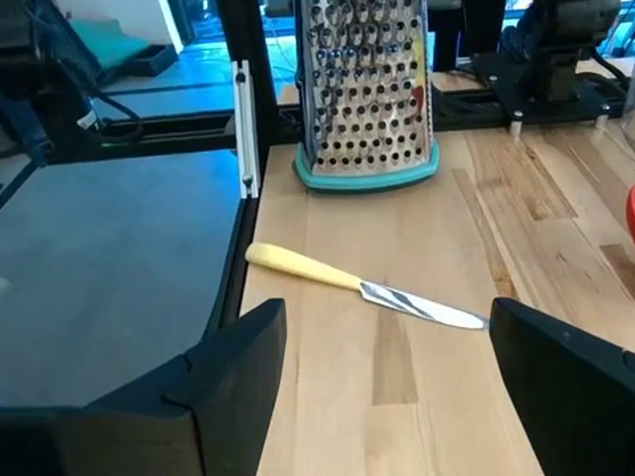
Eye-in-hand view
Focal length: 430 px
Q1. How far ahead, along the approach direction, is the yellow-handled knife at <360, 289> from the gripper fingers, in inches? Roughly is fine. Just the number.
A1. 9

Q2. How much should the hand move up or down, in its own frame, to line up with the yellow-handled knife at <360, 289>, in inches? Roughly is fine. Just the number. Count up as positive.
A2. -4

